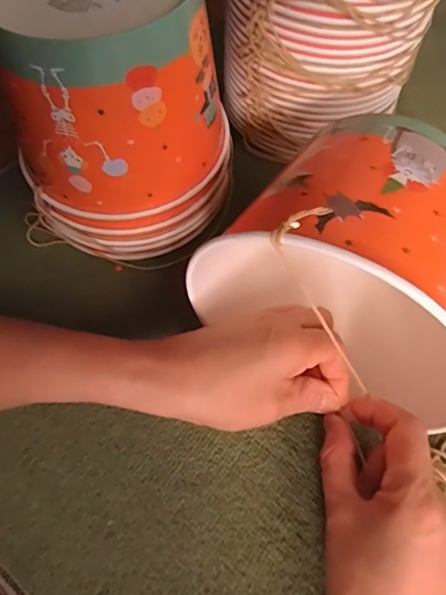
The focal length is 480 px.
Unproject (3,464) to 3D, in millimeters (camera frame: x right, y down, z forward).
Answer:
(-139, 99, 322)

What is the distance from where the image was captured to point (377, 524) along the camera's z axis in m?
0.260

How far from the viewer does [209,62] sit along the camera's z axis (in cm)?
28.6

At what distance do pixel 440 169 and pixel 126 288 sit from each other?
24.1 cm

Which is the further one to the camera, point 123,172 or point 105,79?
point 123,172

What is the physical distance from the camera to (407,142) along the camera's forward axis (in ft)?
0.880

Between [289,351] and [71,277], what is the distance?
0.202 meters

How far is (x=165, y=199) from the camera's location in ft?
1.094

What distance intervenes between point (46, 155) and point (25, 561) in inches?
9.45

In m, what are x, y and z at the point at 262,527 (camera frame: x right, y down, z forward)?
(0.023, 0.131, 0.314)

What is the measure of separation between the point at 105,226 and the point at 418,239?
0.216 metres

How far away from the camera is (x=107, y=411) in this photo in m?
0.339

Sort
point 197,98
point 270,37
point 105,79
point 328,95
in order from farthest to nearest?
point 328,95
point 270,37
point 197,98
point 105,79

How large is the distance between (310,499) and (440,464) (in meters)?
0.085

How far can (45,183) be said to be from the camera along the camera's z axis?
322 mm

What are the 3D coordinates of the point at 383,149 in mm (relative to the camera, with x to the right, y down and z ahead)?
(90, -86, 261)

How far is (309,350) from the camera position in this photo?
11.33 inches

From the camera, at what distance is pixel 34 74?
0.241 metres

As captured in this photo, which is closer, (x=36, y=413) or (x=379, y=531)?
(x=379, y=531)

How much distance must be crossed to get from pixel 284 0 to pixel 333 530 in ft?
1.052

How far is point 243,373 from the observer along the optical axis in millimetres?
269

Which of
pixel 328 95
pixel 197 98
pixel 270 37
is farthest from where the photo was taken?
pixel 328 95

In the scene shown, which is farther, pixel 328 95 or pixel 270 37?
pixel 328 95
